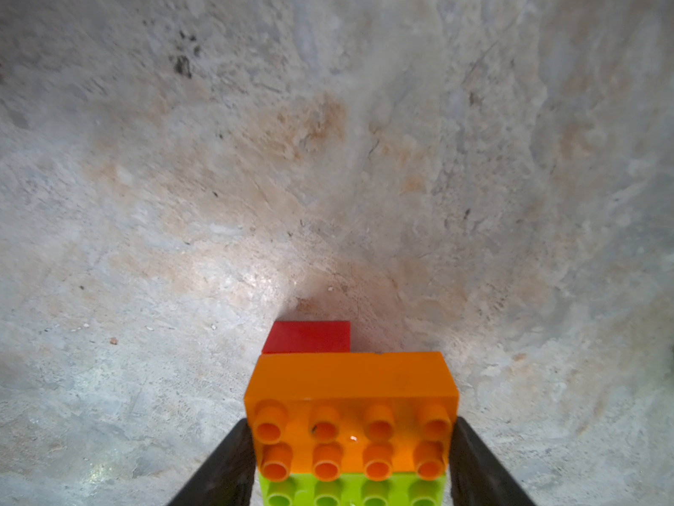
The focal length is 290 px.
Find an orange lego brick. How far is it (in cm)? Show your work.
Position in the image: (342, 412)
Edges: (247, 417), (456, 416)
Apparent size = √((456 - 247)² + (417 - 416)²) = 209 px
True size ≈ 6.2 cm
Distance = focal length × true size / apparent size = 290 × 6.2 / 209 = 8.6 cm
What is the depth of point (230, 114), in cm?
8.8
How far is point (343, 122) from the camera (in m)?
0.088
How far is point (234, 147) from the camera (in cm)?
9.1
